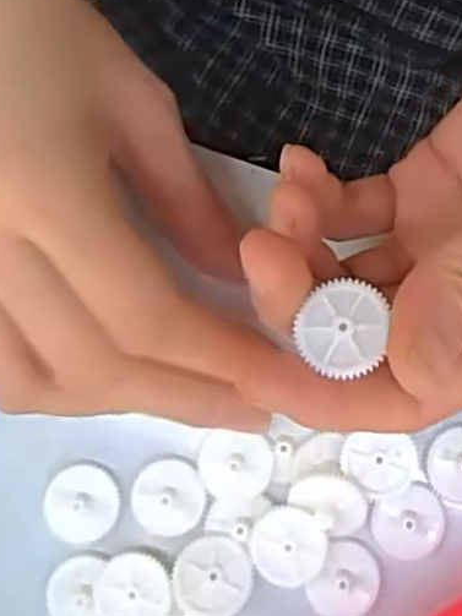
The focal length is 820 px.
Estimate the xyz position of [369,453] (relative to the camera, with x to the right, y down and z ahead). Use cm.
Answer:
(4.0, 4.1, 23.8)

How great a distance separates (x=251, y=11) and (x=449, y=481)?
20.9 cm

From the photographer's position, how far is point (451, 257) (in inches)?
6.92

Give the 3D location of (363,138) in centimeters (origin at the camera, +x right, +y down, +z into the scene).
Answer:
(5.9, -7.6, 35.8)

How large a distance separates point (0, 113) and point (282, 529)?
0.14 m

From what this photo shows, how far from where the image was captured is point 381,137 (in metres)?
0.36

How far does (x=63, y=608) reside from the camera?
0.25 metres

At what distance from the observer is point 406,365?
16.9cm

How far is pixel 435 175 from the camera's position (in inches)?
8.88

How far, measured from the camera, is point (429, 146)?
0.750ft

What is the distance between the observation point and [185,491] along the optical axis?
0.812 ft

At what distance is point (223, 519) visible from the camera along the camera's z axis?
0.25 m

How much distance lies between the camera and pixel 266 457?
0.24 m

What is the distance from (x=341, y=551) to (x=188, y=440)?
2.12 inches

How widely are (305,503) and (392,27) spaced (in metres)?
0.21

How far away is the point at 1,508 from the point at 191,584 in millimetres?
64

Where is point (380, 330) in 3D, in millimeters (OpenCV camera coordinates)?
(33, 5, 181)
